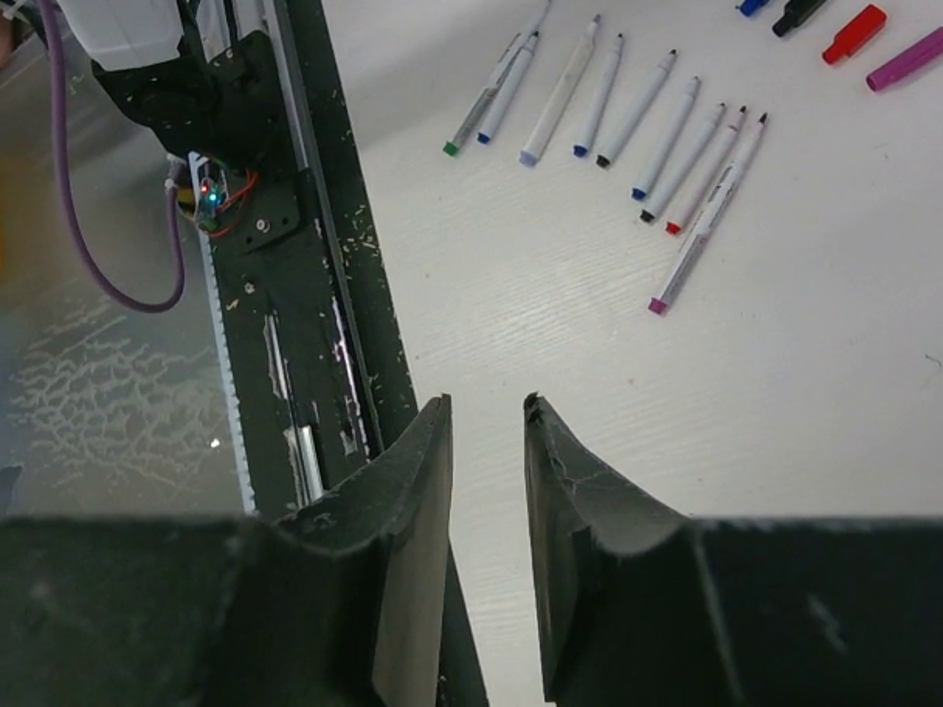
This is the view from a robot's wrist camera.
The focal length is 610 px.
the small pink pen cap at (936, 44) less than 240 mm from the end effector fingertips no
